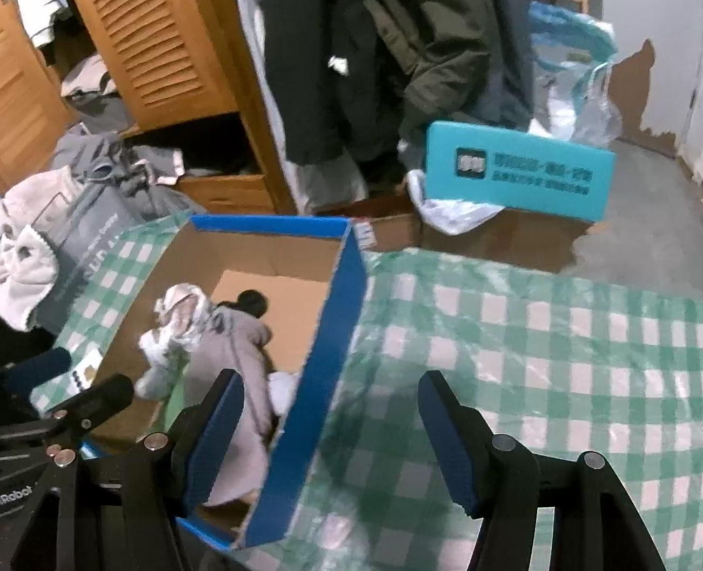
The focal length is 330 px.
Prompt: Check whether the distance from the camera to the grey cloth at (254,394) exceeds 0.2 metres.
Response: Yes

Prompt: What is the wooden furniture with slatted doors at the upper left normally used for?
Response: Storing clothes or other belongings

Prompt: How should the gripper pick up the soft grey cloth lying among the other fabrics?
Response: Pinch a fold and lift gently

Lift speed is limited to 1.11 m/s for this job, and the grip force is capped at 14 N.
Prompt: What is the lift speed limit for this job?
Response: 1.11 m/s

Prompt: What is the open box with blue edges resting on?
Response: The blue-edged box is resting on the green and white checked tablecloth.

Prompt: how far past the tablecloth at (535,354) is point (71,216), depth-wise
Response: 0.146 metres

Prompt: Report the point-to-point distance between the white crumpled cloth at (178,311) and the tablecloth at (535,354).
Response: 0.401 metres

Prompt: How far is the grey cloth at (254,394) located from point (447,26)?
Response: 0.545 metres

